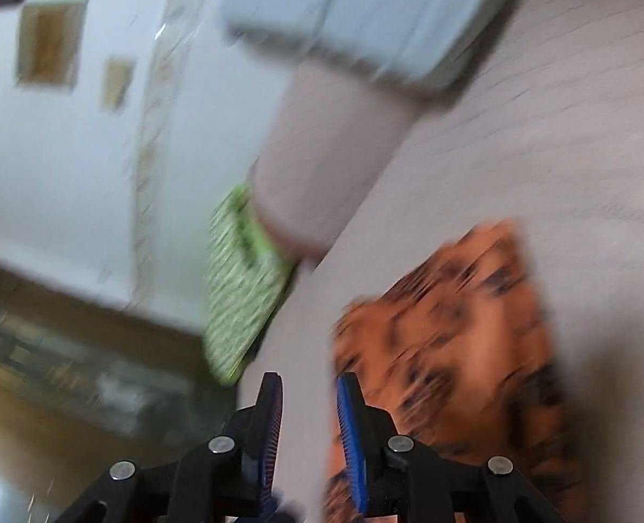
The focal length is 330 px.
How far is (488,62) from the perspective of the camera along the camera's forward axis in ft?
1.047

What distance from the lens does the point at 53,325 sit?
121.5 centimetres

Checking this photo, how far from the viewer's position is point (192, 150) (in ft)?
3.266

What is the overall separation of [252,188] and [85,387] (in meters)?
1.209

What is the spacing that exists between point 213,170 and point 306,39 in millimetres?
723

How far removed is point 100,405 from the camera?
44.40 inches

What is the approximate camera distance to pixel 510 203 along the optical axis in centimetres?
25.0

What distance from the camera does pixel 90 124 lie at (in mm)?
878

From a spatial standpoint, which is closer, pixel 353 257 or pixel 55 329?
pixel 353 257

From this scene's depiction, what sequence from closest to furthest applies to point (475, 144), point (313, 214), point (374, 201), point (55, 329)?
point (475, 144)
point (374, 201)
point (313, 214)
point (55, 329)

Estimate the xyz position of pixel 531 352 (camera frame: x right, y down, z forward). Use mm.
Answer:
(126, 51, 163)

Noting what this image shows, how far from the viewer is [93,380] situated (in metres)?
1.179

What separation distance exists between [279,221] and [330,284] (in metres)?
0.246

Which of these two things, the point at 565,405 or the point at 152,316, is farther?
the point at 152,316

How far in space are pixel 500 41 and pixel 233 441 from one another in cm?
46.4

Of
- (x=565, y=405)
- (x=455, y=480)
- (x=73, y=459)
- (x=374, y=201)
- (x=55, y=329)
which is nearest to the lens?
(x=455, y=480)

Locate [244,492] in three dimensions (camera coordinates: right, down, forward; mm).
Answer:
(-17, 53, 62)

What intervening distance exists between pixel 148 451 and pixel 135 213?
1.024 m

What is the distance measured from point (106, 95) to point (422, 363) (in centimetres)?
115.1

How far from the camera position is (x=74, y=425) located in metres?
1.009

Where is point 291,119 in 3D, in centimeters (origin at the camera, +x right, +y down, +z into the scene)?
(-5.8, -29.1, 63.4)

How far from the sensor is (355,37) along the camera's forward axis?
372 mm

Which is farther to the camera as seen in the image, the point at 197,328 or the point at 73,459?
the point at 197,328
